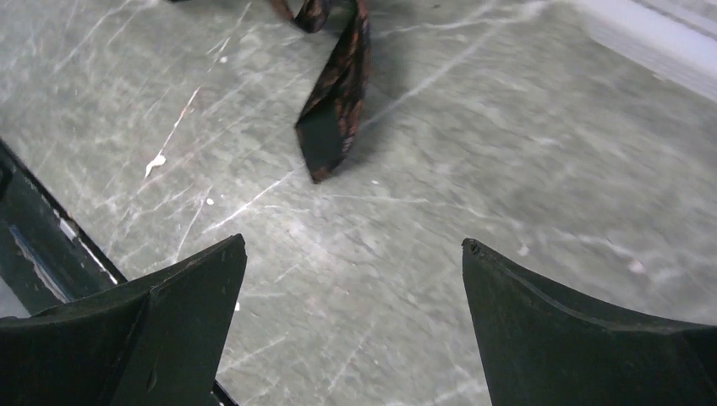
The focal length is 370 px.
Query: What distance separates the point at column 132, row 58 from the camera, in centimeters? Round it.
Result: 40 cm
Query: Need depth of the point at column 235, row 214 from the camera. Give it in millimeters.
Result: 357 mm
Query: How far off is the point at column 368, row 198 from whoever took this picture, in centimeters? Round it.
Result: 32 cm
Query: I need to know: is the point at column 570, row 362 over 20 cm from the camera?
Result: no
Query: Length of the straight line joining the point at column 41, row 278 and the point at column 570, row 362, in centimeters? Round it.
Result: 56 cm
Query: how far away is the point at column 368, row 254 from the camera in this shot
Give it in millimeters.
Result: 316 mm
